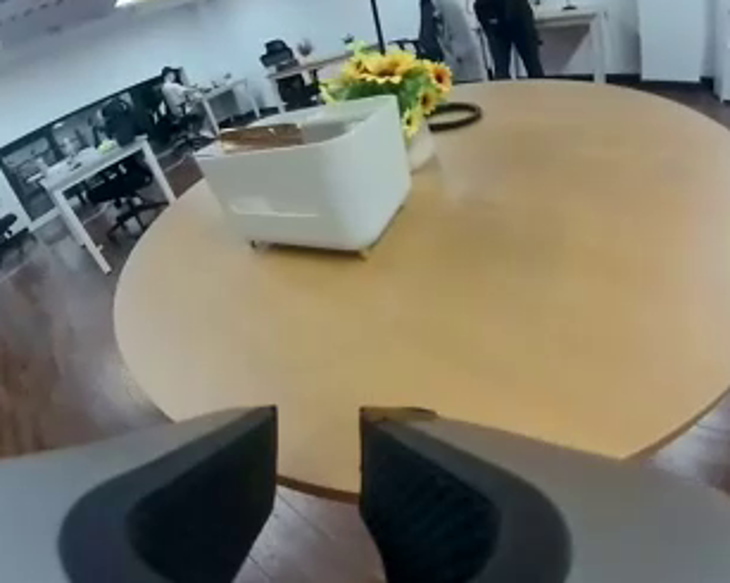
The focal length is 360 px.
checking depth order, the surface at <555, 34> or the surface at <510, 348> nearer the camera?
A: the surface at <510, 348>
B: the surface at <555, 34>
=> A
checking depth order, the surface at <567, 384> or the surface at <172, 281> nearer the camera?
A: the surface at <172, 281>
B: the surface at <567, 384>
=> B
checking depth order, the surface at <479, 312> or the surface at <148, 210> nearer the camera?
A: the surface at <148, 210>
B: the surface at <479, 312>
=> B
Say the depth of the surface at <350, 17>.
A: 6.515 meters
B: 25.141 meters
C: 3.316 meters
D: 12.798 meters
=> C
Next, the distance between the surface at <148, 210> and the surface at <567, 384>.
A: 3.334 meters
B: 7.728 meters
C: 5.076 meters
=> A
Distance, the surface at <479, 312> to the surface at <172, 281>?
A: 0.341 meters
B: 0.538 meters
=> A
